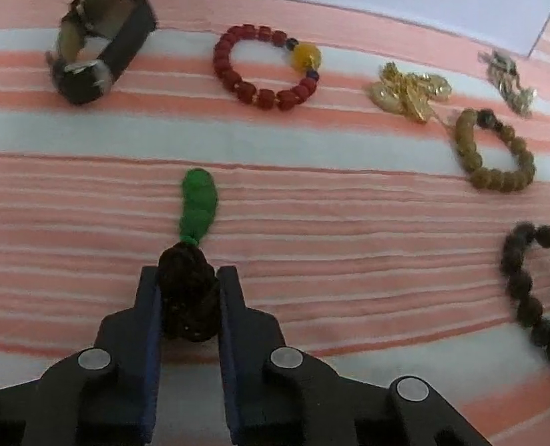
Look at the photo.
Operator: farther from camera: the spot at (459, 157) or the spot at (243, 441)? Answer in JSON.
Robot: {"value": "spot at (459, 157)"}
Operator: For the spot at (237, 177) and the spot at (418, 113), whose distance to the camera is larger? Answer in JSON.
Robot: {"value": "spot at (418, 113)"}
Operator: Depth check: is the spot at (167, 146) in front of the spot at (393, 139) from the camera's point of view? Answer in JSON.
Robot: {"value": true}
